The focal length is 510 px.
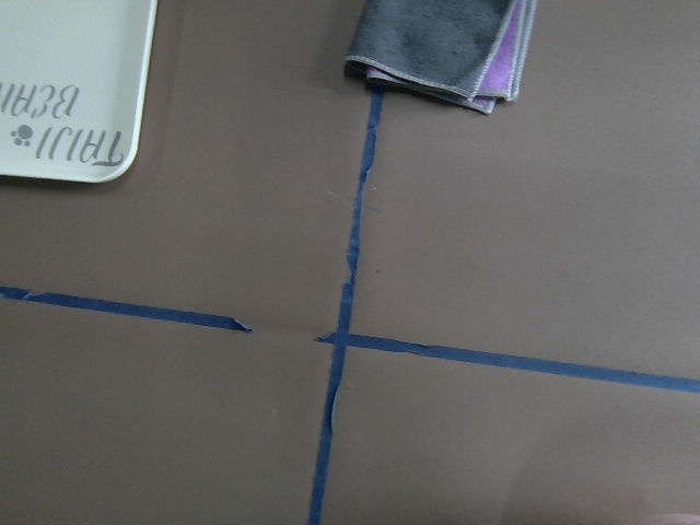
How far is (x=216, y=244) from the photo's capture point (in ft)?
1.39

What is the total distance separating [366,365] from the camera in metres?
0.41

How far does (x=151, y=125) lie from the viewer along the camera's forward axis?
1.429 feet

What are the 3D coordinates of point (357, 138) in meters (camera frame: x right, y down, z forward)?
(0.005, -0.102, 0.423)

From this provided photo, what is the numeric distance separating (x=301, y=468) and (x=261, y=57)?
1.129 ft

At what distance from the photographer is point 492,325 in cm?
40.4

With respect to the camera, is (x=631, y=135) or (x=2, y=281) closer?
(x=631, y=135)

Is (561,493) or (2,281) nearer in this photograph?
(561,493)

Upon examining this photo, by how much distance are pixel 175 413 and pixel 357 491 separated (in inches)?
6.30

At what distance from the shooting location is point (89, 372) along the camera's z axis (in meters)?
0.42

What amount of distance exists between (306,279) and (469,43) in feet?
0.77

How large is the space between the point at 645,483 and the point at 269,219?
36.1cm

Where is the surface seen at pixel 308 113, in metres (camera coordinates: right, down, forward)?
(-0.036, -0.125, 0.427)

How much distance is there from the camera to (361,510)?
39.9 cm

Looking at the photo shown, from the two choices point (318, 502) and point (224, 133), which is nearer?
point (318, 502)

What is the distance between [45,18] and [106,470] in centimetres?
39.8

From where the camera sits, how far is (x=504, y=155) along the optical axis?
1.355 ft

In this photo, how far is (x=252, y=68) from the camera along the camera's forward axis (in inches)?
17.07

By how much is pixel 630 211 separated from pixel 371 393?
0.25m

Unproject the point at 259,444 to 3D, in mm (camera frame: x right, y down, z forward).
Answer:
(-74, 148, 408)

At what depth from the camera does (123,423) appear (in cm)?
41.7
